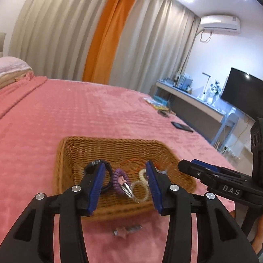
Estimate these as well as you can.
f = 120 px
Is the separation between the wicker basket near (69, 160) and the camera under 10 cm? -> No.
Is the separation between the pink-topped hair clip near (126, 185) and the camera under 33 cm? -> Yes.
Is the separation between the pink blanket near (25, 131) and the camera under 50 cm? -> Yes.
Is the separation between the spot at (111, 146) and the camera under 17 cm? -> No.
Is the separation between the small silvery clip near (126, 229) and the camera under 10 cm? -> No.
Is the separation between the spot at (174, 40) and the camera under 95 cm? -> No.
